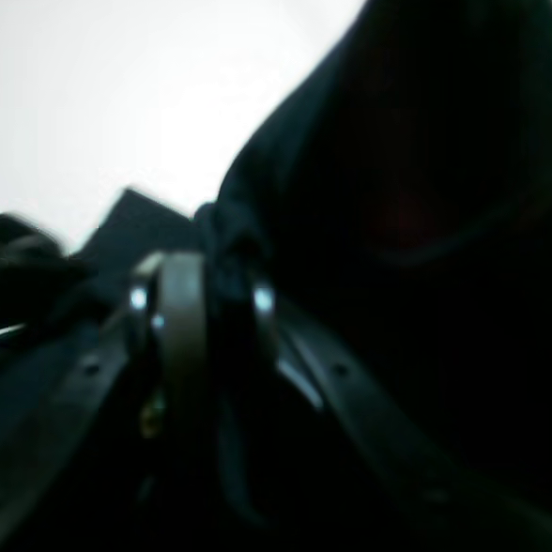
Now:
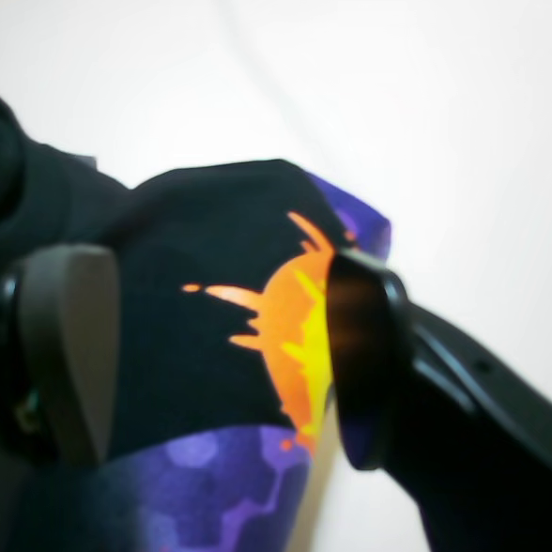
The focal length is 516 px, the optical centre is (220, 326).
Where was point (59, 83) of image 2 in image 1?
[114, 63]
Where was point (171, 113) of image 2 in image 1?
[241, 94]
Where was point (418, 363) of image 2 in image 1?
on the gripper
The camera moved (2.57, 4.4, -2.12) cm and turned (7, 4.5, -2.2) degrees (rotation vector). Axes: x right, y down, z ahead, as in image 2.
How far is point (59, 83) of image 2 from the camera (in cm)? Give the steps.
In image 1: (114, 63)
Lens distortion: small
Without the rotation = (114, 63) rotated by (-7, -4.5, 2.2) degrees = (87, 130)
Parallax in y = 130 - 83 = 47 px
Pixels from centre = 130 - 326 = -196 px
Depth = (focal length * move down - pixels from centre * move ahead) / parallax = (516 * 4.4 - (-196) * (-2.12)) / 47 = (2270.4 - 415.52) / 47 = 1854.88 / 47 = 39.5 cm
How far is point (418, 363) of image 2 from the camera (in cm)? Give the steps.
In image 1: it moves with the camera, so can't triangulate
Depth by eye ~ 7.9 cm
